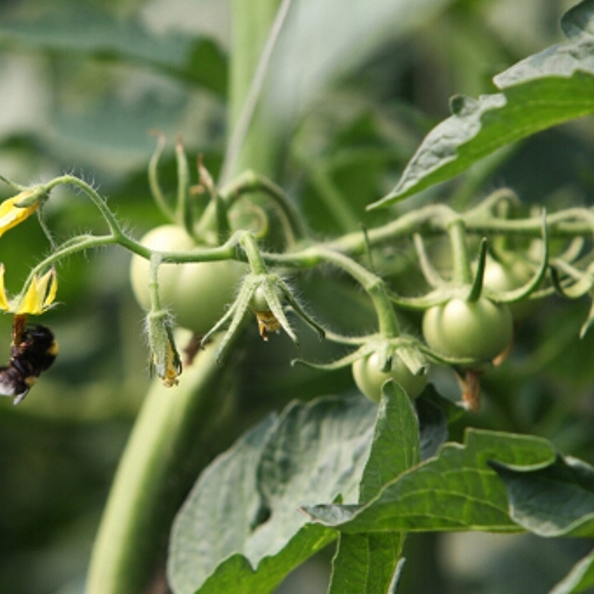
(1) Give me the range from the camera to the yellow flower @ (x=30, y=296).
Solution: Roughly 29 cm
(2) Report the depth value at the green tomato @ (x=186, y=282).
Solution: Roughly 32 cm
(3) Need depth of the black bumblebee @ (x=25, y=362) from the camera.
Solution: Roughly 31 cm
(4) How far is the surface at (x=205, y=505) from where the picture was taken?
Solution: Roughly 34 cm
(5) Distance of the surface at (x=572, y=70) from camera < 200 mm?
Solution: Nope
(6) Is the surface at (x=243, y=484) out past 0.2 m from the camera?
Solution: Yep
